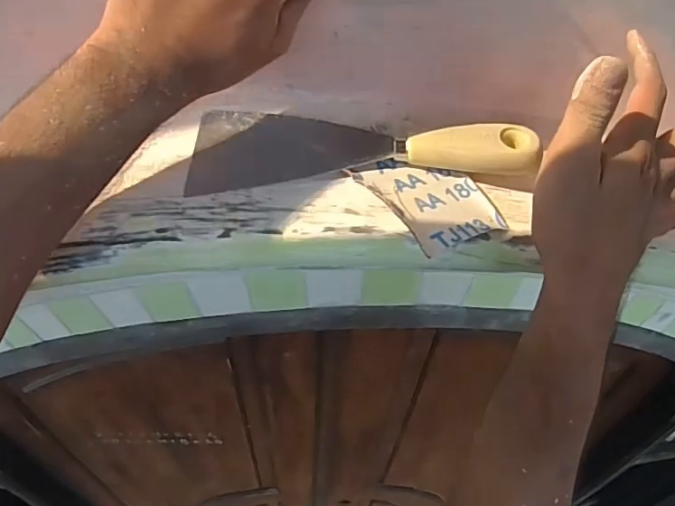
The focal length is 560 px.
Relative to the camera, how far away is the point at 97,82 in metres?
0.237

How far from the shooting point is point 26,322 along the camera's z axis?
0.500 meters

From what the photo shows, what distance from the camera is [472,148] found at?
307mm

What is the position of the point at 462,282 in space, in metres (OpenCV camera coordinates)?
(0.115, 0.026, 0.500)

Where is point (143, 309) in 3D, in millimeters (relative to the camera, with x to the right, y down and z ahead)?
(-179, 51, 491)

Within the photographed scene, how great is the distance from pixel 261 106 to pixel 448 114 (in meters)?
0.124

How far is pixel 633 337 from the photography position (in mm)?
617

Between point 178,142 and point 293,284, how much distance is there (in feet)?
0.628

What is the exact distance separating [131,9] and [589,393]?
0.312m

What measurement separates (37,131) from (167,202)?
9.6 cm

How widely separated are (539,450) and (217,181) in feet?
0.798

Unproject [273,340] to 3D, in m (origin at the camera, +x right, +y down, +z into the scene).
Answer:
(-0.086, 0.120, 0.746)

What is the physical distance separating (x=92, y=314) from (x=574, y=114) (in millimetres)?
446

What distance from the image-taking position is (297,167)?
316mm

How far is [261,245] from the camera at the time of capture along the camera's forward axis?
0.297m

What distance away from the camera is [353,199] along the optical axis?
308 mm

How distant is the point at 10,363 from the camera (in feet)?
1.803

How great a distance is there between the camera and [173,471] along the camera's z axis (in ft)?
3.716
